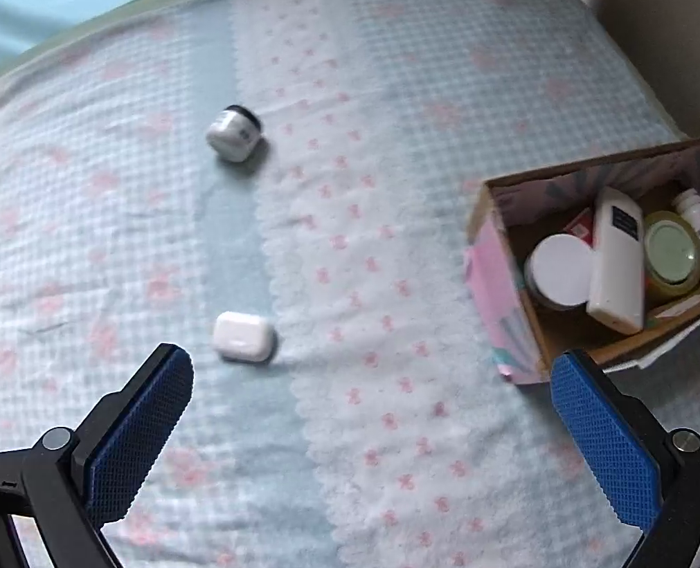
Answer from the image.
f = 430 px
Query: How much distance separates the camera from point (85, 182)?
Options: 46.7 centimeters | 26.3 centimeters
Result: 46.7 centimeters
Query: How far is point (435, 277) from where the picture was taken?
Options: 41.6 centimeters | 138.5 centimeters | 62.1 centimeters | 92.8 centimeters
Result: 41.6 centimeters
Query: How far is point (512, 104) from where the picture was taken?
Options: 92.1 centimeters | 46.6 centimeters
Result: 46.6 centimeters
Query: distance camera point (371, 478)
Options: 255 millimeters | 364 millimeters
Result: 364 millimeters
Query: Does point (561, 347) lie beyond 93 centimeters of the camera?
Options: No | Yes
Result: No
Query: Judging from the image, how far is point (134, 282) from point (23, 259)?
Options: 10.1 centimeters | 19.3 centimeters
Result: 19.3 centimeters
